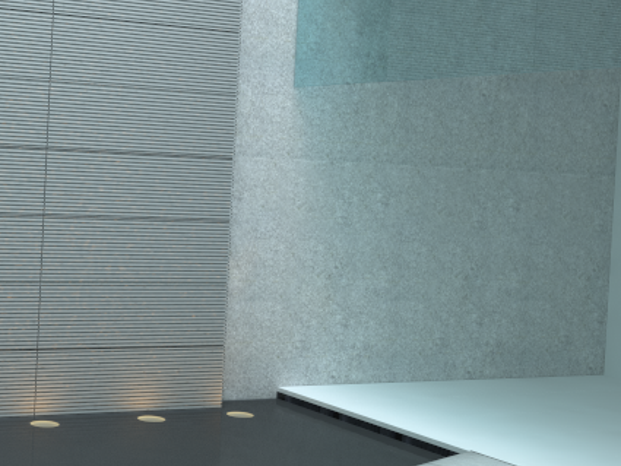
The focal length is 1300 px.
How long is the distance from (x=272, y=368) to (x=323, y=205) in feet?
2.97

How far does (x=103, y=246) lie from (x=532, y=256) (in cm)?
282

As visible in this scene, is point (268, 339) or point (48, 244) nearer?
point (48, 244)

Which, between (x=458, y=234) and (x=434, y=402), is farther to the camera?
(x=458, y=234)

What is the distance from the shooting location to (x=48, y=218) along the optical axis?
589 centimetres

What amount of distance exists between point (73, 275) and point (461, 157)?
2.49 meters

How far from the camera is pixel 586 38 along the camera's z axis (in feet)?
16.6

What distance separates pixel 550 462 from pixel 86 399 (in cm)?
210

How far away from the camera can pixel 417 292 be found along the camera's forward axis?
7.31 metres

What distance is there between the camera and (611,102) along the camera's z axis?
7.99 meters

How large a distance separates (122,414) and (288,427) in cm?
79

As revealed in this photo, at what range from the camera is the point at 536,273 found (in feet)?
25.5

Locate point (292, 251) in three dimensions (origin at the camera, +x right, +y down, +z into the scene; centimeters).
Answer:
(-10, 10, 685)

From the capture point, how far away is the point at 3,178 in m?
5.75

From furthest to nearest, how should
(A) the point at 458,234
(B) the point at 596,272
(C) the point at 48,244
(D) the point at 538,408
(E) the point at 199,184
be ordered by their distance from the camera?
(B) the point at 596,272 > (A) the point at 458,234 > (D) the point at 538,408 > (E) the point at 199,184 > (C) the point at 48,244

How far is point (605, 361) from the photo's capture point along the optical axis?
810 cm

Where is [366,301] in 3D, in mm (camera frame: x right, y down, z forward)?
(293, 371, 7121)

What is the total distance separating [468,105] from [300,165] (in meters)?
1.16

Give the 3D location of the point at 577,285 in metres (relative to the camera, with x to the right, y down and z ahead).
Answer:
(1.57, 0.31, 7.94)

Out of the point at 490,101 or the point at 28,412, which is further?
the point at 490,101

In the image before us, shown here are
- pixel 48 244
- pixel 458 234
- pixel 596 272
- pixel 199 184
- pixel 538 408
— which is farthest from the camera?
pixel 596 272

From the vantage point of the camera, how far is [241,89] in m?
6.61

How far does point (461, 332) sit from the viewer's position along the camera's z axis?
7.49 m
